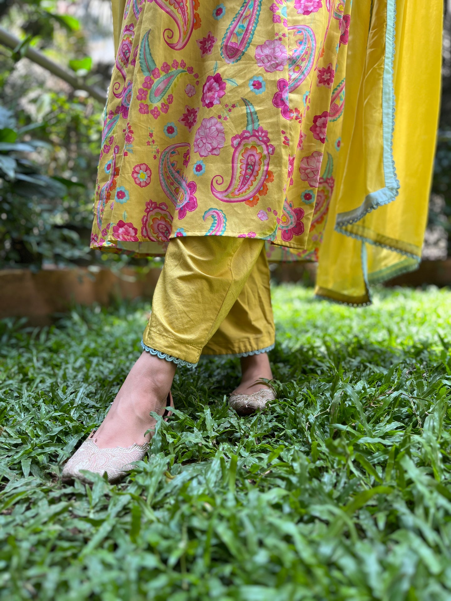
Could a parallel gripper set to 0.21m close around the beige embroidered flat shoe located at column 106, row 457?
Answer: yes
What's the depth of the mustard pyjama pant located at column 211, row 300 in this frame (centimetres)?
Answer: 99.2cm
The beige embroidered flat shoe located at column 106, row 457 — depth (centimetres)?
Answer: 90.3cm
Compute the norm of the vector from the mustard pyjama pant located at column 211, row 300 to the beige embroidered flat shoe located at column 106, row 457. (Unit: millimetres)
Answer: 295mm
